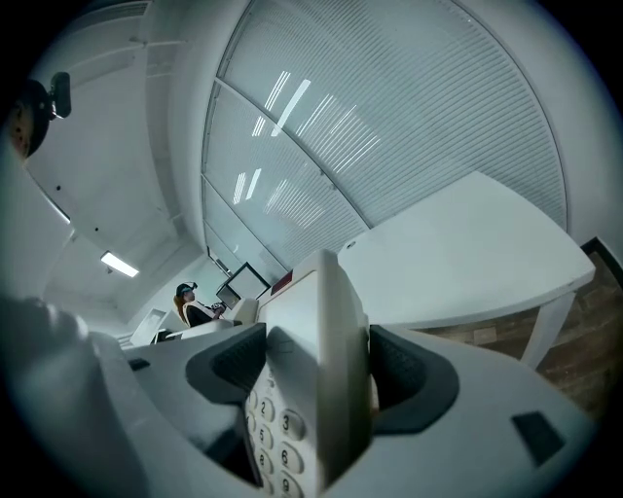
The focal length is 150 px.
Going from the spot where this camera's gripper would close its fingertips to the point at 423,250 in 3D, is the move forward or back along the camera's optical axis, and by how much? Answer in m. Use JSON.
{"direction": "forward", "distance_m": 0.238}

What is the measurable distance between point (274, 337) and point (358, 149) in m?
0.77

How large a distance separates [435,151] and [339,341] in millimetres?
740

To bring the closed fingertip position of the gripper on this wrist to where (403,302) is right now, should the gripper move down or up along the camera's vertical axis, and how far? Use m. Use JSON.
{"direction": "down", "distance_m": 0.057}

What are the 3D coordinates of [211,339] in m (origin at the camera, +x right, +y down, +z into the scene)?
(-0.058, 0.052, 0.067)

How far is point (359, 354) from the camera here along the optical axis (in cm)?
8.2

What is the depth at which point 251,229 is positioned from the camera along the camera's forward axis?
1.51 metres

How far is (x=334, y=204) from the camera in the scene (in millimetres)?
830

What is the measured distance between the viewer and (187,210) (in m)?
2.56

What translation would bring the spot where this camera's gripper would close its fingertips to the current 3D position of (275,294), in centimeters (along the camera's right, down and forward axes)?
(-2.5, -1.4, 1.7)

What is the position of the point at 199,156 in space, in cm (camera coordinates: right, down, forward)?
(-131.0, -108.1, 126.8)

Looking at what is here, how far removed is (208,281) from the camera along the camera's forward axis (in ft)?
11.67

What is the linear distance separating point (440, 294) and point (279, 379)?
292 mm

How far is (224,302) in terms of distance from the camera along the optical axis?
6.087 feet

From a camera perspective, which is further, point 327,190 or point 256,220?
point 256,220

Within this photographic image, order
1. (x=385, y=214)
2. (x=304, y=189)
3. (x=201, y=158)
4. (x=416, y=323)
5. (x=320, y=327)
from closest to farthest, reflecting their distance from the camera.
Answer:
(x=320, y=327), (x=416, y=323), (x=385, y=214), (x=304, y=189), (x=201, y=158)

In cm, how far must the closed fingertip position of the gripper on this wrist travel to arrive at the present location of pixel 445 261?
33.8

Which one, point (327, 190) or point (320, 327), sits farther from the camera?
point (327, 190)

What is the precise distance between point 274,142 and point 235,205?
903mm

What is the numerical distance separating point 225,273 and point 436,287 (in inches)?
172.98

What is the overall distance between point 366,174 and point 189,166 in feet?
7.62

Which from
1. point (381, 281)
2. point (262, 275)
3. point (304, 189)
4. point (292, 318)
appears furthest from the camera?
point (262, 275)

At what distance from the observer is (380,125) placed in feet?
1.57

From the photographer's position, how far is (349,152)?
61.9cm

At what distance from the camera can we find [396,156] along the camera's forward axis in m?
0.52

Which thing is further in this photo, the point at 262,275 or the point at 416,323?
the point at 262,275

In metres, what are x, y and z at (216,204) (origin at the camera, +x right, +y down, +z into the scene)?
(-1.250, -0.588, 1.666)
